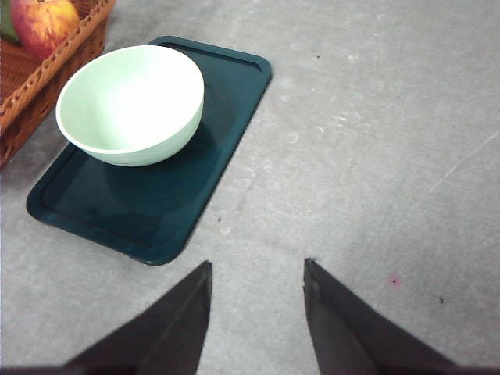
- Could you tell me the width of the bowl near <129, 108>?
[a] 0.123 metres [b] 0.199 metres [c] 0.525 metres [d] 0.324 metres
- [a]
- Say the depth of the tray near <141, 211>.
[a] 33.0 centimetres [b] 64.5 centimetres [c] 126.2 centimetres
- [a]
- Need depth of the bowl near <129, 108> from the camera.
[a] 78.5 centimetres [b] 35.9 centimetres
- [b]
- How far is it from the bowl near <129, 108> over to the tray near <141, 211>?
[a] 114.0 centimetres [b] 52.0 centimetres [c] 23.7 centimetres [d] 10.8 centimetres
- [d]
